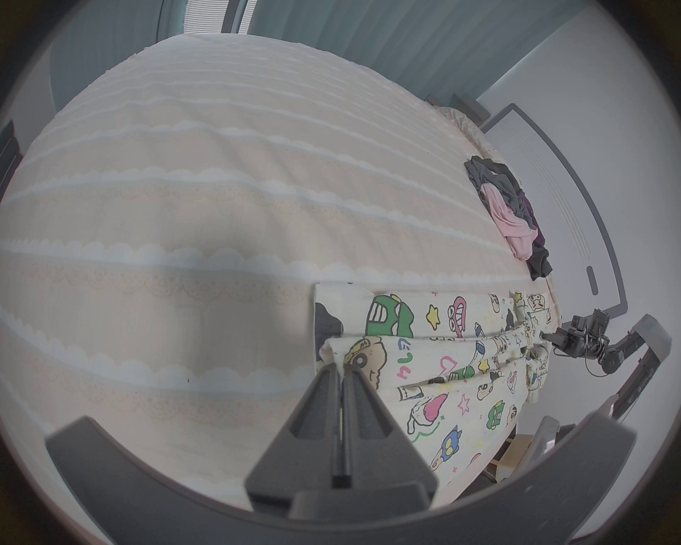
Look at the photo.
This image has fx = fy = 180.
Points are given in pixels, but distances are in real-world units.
> how far between the spot at (x=251, y=148) and the spot at (x=443, y=400)
No need to be exact.
0.31 m
> Pick the nearer of the spot at (x=410, y=244) and the spot at (x=203, y=202).
the spot at (x=203, y=202)
> Compute the depth of the spot at (x=296, y=317) in camera coordinates. No need to be exact.
0.12 m
> Going by depth from the camera, is the spot at (x=189, y=196) the nearer one relative to the spot at (x=251, y=148)?
yep
> What's the distance from my viewpoint to the spot at (x=443, y=400)? No need to be exact.
0.13 m
> depth from camera for the spot at (x=464, y=291)
No need to be exact.
0.22 m
> What distance separates the spot at (x=203, y=202) from the spot at (x=296, y=317)? No need to be exact.
0.12 m
> How far apart are the spot at (x=189, y=196) and the spot at (x=410, y=244) in real space, point to point? No need to be exact.
0.22 m
